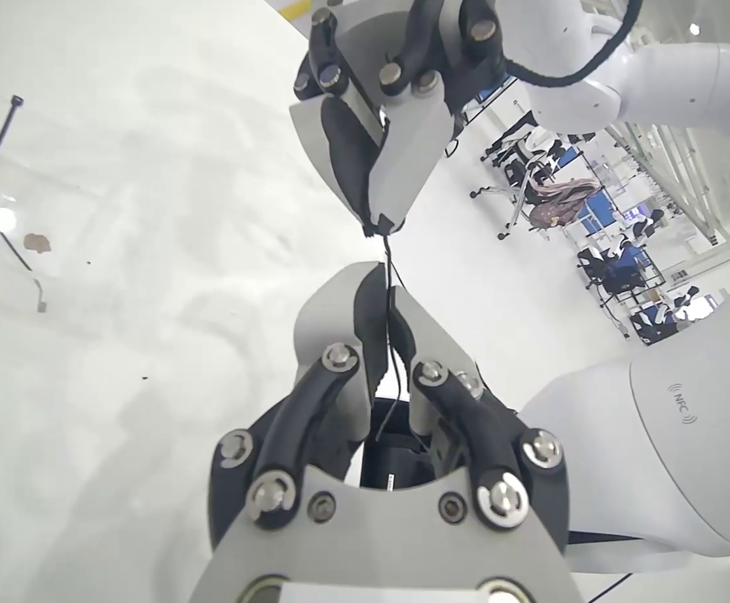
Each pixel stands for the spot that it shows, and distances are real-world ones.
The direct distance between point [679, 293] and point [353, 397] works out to 6.0 m.
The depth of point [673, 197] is 3.8 m.
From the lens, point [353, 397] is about 0.1 m away.
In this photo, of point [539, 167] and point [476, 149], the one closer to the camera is point [539, 167].
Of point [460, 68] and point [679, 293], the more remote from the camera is point [679, 293].
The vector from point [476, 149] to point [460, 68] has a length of 4.1 m.
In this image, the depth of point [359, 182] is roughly 0.1 m.
